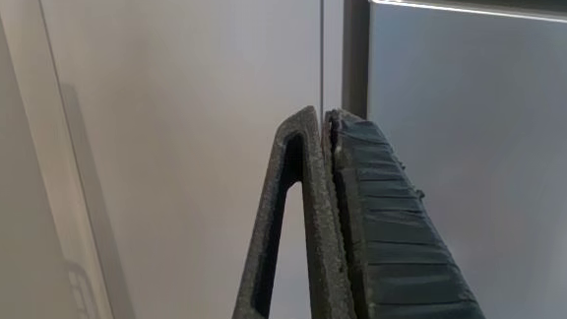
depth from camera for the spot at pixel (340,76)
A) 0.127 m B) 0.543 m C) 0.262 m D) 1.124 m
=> B)
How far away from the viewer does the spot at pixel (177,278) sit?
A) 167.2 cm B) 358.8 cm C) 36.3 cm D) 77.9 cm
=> D)
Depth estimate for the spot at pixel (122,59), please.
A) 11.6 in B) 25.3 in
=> B)
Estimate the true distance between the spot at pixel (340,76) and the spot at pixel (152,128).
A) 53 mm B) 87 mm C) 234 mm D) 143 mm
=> C)
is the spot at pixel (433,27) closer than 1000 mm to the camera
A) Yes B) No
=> A)
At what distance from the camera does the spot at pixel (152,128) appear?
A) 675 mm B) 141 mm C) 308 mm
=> A)
